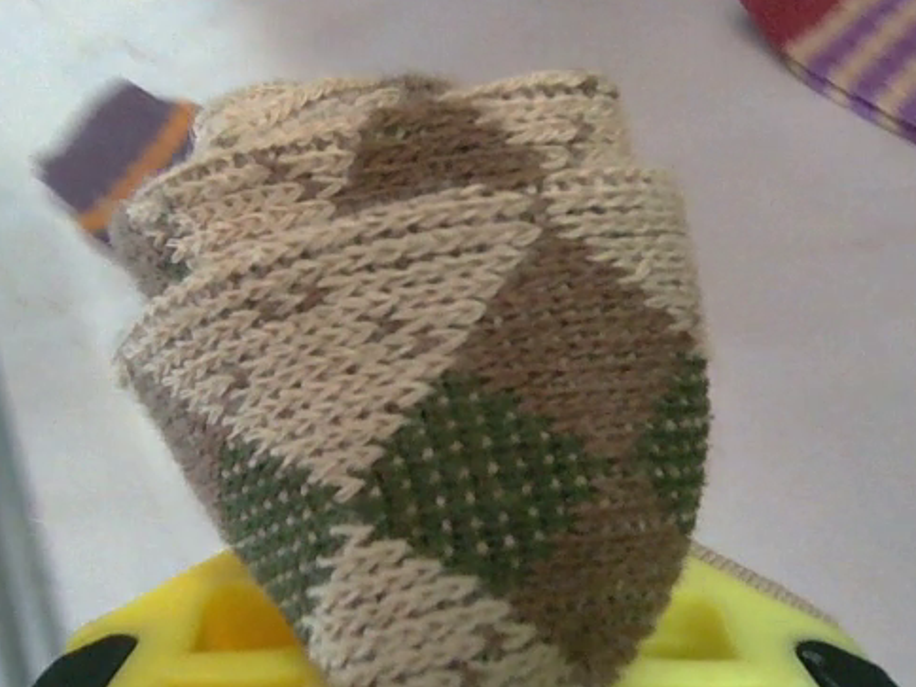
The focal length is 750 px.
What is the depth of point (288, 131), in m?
0.06
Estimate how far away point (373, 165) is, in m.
0.06
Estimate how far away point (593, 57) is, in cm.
35.7
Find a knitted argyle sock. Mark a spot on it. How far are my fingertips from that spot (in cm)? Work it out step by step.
Where the fingertips would meet: pixel (466, 555), depth ≈ 9.4 cm
Knitted argyle sock: pixel (424, 405), depth ≈ 5.1 cm
Forward = object depth − fingertip depth = 5.1 − 9.4 = -4.3 cm
Right of the fingertips ≈ -0.4 cm
Down from the fingertips ≈ -2.6 cm
Distance = √(forward² + right² + down²) = √((-4.3)² + (-0.4)² + (-2.6)²) = 5.0 cm
